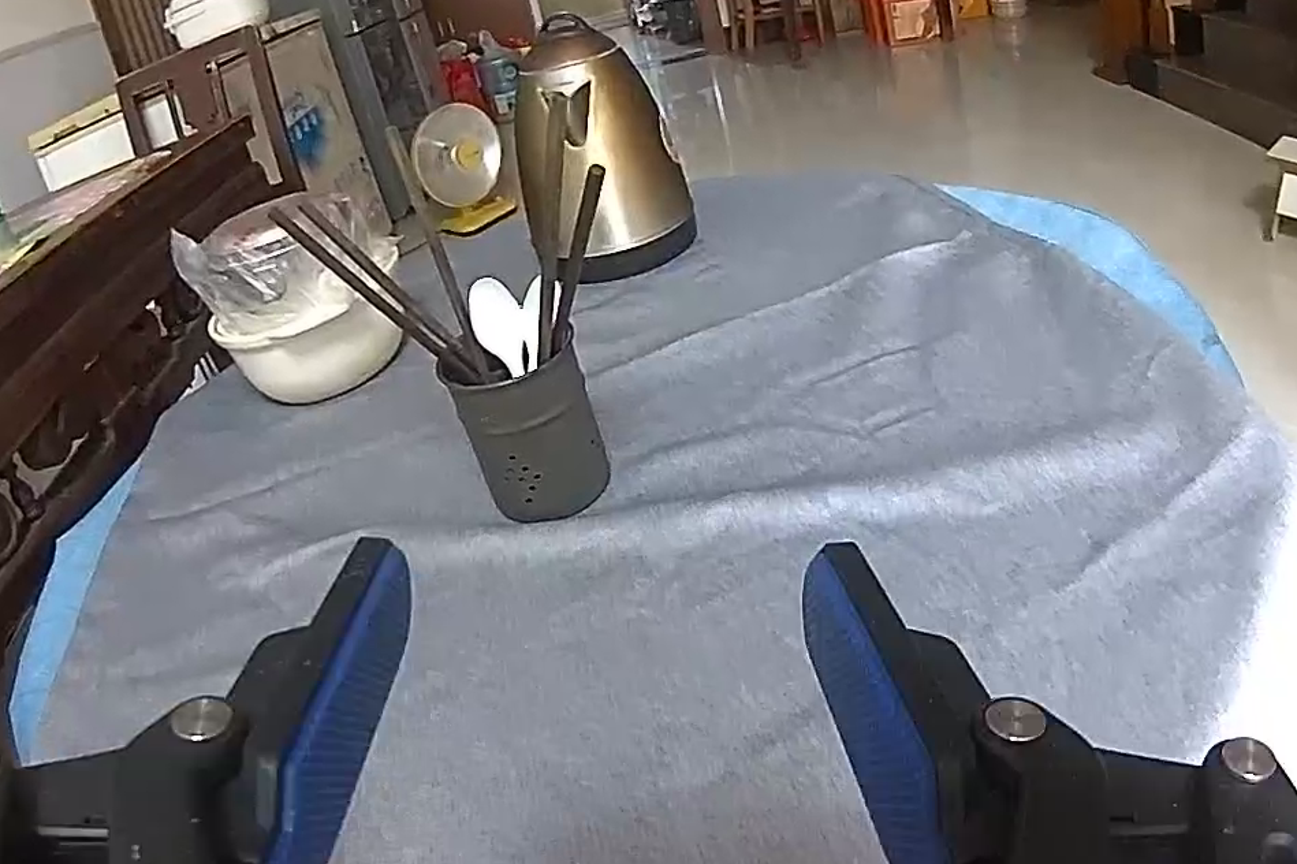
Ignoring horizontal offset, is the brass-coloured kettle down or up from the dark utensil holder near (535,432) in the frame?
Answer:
Up.
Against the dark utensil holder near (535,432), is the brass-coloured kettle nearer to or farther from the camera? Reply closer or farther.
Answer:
Farther.
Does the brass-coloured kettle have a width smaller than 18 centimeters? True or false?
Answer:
True.
